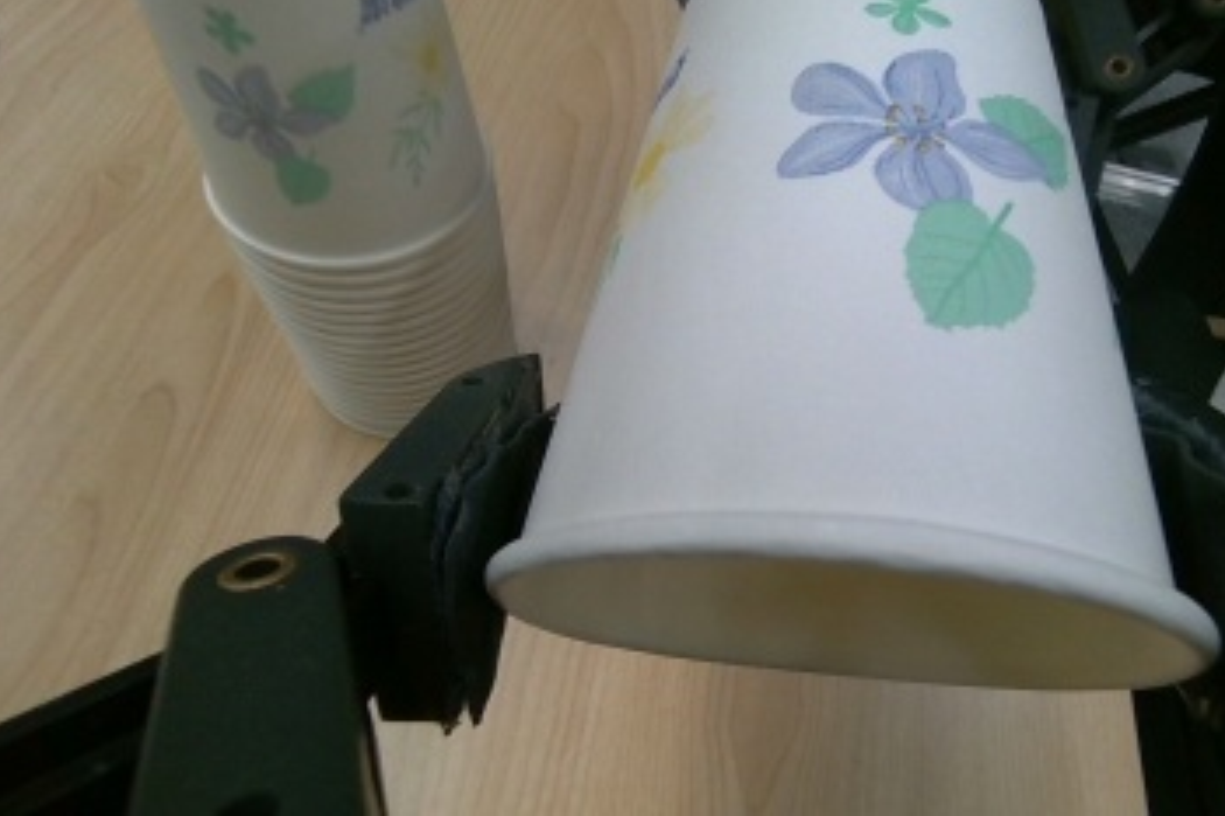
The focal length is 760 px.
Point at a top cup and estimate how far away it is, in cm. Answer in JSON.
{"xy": [309, 57], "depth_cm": 14.9}
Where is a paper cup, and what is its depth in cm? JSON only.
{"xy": [845, 495], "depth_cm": 5.7}
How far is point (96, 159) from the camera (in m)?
0.31
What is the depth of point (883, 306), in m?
0.07
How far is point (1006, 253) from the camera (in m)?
0.07
